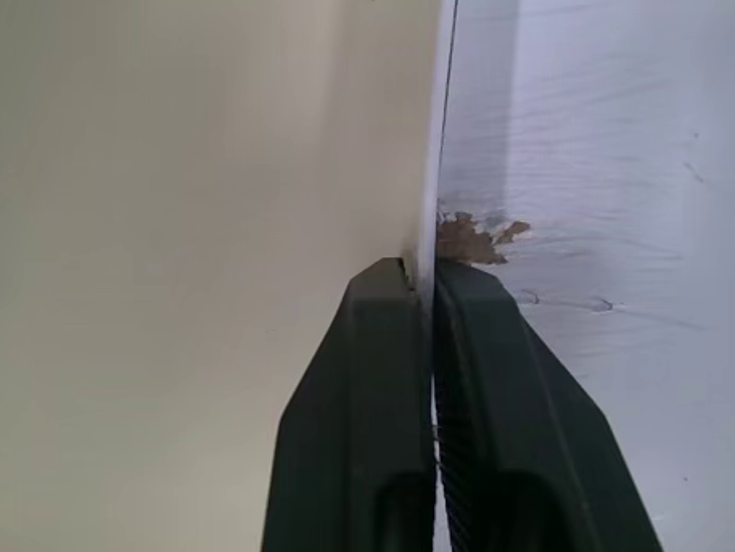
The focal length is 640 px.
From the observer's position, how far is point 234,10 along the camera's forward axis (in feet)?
0.368

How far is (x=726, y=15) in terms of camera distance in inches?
4.18

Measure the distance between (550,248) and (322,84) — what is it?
0.048m

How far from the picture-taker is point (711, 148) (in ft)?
0.346

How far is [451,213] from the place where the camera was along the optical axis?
10.5 cm

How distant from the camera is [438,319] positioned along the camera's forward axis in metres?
0.082

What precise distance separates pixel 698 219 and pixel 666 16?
0.116 ft

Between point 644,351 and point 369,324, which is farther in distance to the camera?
point 644,351

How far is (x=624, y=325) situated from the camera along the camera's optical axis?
10.6 centimetres

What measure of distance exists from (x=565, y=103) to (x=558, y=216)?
1.9 cm

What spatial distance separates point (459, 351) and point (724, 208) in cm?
6.3

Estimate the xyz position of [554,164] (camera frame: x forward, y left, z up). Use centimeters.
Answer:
(10.5, -3.1, 1.9)

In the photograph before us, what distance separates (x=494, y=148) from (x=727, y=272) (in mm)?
44

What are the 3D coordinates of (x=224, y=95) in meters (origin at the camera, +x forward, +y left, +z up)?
(0.112, 0.026, 0.032)

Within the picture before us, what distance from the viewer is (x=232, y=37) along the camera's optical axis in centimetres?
11.2

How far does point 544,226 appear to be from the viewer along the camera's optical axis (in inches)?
4.15

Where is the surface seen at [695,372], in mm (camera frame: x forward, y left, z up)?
(106, -54, -16)

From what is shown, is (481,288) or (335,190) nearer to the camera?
(481,288)

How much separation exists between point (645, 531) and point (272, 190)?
3.01 inches

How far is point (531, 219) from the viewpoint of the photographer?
0.105 metres
